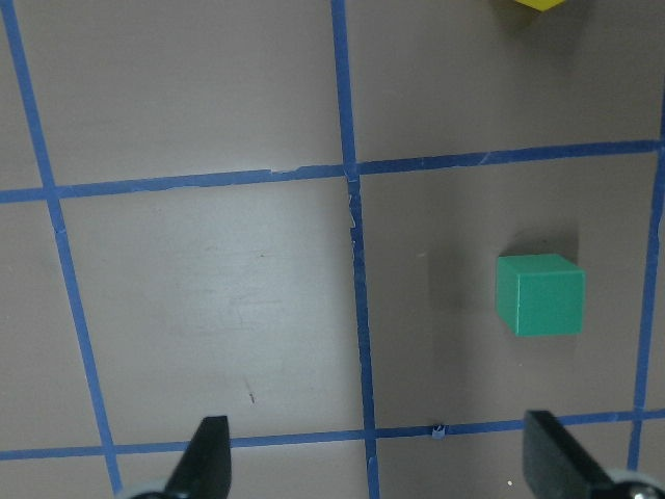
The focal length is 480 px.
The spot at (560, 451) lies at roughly 12 centimeters from the camera.
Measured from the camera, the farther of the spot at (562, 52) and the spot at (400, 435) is the spot at (400, 435).
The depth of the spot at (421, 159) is 37 centimeters.
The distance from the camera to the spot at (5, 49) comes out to 36 centimeters.
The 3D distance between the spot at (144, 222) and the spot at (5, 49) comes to 16 centimeters.
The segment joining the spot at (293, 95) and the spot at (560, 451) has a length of 31 centimeters.
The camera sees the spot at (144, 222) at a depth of 39 centimeters.
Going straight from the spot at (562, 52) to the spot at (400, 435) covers 34 centimeters.
